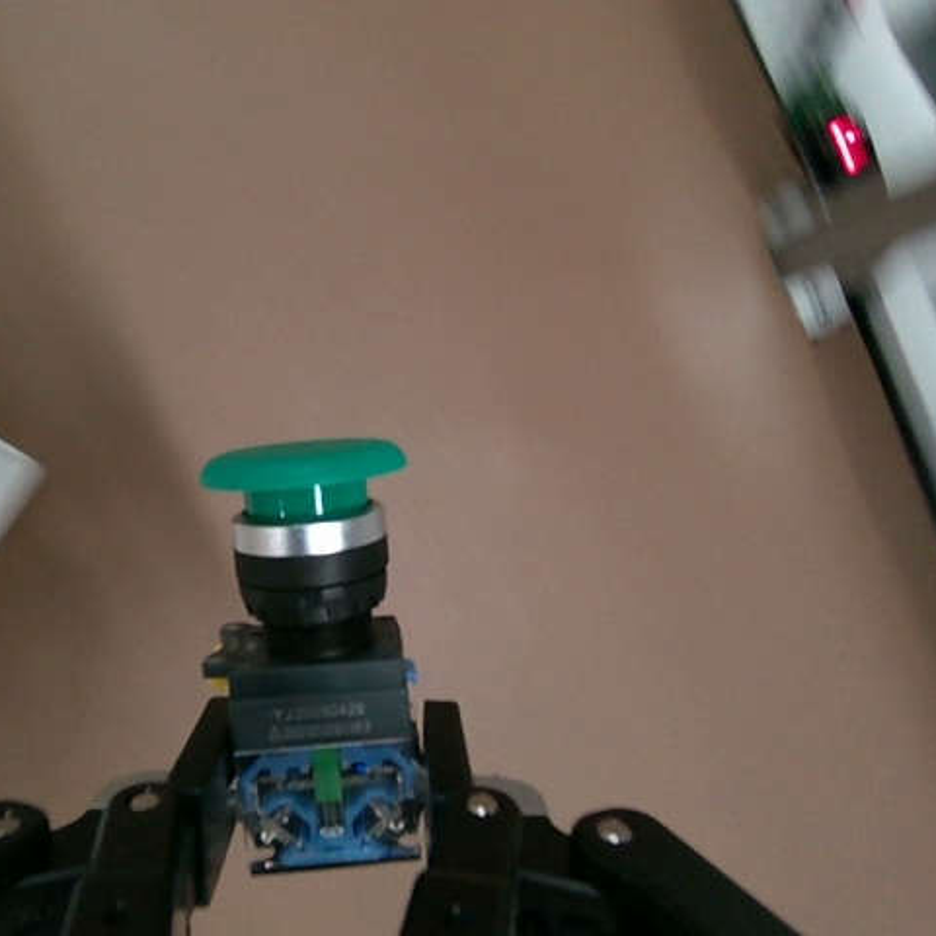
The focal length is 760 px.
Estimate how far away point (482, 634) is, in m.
0.422
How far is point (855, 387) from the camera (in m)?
0.471
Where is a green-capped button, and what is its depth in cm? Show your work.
Location: (293, 482)
Endpoints: (220, 490), (391, 473)
Span in pixels = sqrt((391 - 220)**2 + (490 - 473)**2) = 172 px
Actual span ~ 3.3 cm
Depth = focal length * actual span / span in pixels = 760 * 3.3 / 172 = 14.6 cm
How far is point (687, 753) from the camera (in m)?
0.447
